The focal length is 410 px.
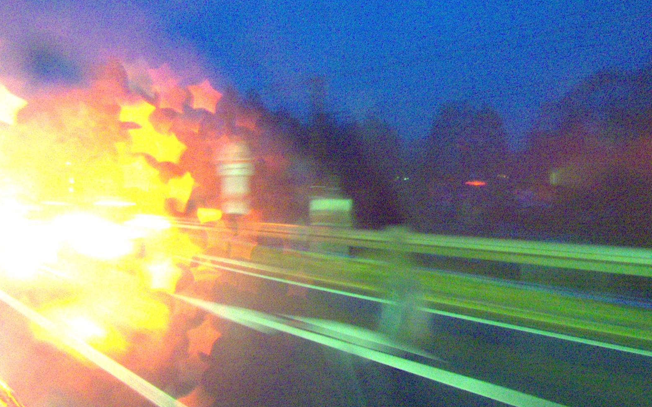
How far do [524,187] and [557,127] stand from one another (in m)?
29.2

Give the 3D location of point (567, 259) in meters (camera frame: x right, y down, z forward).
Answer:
(2.95, 0.66, 5.03)

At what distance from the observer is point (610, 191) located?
3936 cm

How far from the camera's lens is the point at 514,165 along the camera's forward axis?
736 inches

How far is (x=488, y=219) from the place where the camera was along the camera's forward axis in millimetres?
19337

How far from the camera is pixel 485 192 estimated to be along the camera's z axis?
63.7ft

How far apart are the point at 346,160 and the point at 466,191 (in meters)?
8.12

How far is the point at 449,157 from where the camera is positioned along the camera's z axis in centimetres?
2102

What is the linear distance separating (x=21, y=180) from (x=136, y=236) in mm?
91740

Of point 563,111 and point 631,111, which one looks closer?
point 631,111

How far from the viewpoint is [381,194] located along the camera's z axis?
2629cm

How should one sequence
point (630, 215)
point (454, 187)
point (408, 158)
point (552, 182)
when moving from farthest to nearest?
point (552, 182)
point (630, 215)
point (408, 158)
point (454, 187)

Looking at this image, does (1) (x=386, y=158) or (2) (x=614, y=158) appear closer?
(1) (x=386, y=158)

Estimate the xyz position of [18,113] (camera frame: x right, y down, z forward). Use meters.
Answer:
(-55.00, -15.72, 73.87)

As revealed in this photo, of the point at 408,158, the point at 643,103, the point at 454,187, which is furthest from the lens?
the point at 643,103

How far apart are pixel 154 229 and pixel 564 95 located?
44.7 m

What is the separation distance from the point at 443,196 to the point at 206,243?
56.4 ft

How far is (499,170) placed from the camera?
1901 centimetres

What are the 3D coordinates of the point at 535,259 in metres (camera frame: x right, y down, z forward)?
(2.66, 0.69, 5.25)

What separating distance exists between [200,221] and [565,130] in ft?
125

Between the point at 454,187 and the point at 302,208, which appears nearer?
the point at 454,187

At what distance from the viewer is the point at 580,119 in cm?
3894

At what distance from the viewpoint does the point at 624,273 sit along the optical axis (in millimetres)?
4662
